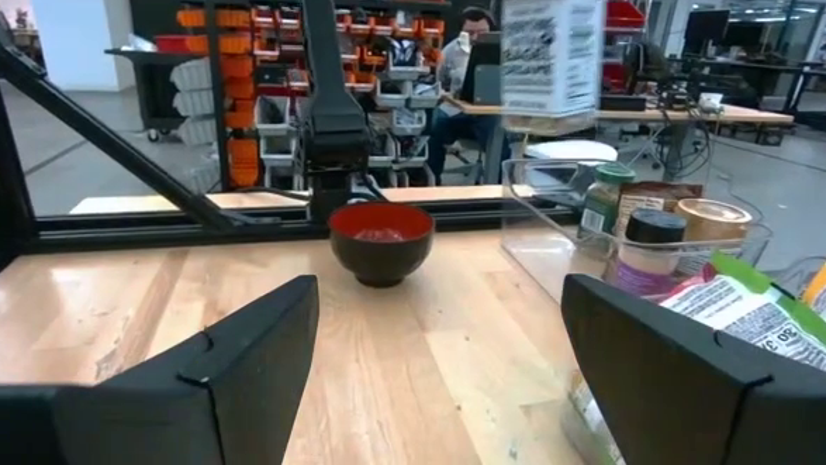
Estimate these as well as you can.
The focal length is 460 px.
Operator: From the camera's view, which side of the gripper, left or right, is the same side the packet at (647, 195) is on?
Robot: Right
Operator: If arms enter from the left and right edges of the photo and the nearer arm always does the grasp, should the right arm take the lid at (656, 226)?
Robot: Yes
